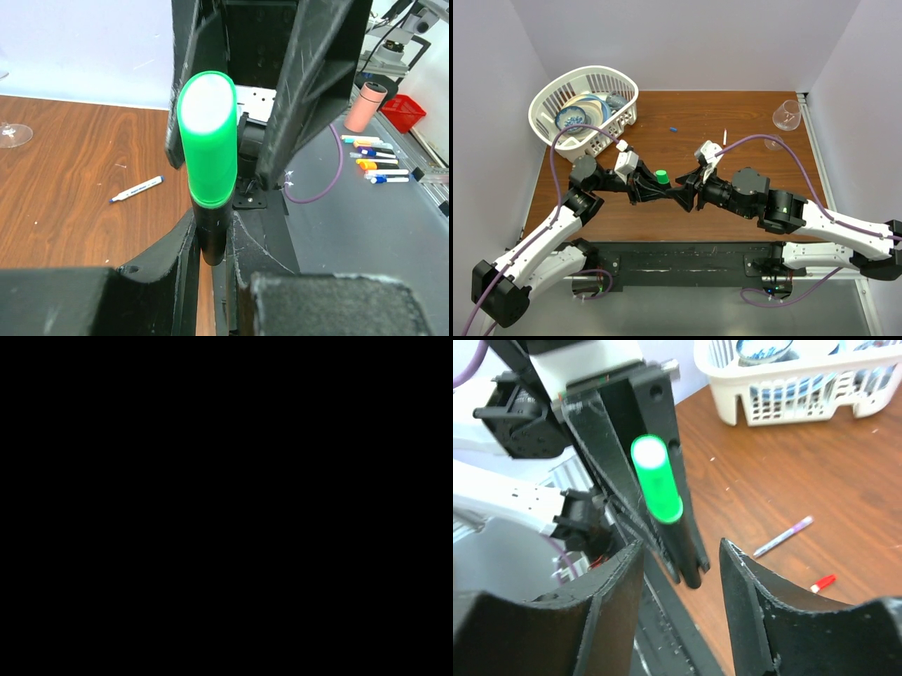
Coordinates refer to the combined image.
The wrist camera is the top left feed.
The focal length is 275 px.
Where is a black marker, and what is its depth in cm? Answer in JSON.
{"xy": [206, 161], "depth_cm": 7.6}
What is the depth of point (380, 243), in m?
0.531
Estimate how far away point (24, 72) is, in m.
0.695
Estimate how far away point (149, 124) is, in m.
0.684
